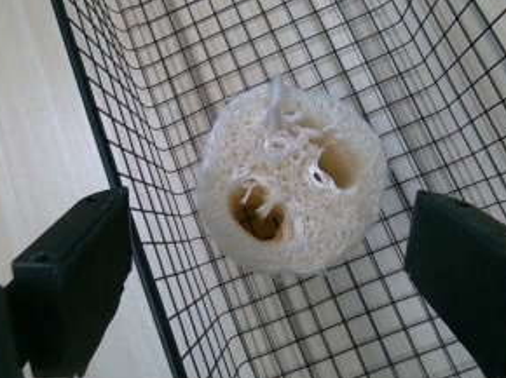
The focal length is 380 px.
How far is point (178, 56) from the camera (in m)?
0.218
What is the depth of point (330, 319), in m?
0.187
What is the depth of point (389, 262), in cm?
18.7
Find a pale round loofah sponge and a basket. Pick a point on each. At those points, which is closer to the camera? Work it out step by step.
Pale round loofah sponge: at (292, 176), depth ≈ 11.9 cm
Basket: at (417, 44), depth ≈ 19.9 cm
Depths: 11.9 < 19.9
Answer: pale round loofah sponge
